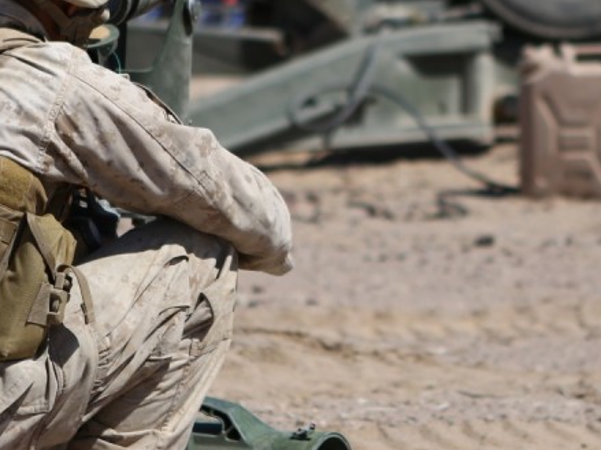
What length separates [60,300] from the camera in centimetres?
345

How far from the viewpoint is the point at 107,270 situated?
12.1 ft

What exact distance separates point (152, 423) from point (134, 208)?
44 cm

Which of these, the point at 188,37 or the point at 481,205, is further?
the point at 481,205

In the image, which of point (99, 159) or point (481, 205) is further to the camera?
point (481, 205)

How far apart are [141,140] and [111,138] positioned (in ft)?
0.18

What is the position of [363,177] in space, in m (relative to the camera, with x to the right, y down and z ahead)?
(0.33, -0.25, 10.05)

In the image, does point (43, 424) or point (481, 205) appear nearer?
point (43, 424)

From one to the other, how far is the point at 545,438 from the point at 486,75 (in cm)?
517

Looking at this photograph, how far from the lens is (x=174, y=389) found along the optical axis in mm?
3795

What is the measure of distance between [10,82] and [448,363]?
312 cm

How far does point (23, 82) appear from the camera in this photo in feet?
11.4

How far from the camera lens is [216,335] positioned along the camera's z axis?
3843 millimetres

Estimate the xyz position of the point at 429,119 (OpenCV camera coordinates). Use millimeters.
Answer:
(693, -568, 10263)

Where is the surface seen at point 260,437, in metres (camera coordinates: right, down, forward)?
(-0.09, 0.47, 4.22)

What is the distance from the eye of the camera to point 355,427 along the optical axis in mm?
5412

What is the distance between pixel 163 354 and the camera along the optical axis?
373 cm

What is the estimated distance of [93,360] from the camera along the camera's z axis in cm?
358

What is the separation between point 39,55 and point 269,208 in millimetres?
577

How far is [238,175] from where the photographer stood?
12.2 ft

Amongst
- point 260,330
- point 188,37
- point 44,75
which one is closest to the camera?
point 44,75

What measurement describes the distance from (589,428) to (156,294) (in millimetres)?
2148

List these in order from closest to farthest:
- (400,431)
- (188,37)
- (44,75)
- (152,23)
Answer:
(44,75)
(188,37)
(400,431)
(152,23)
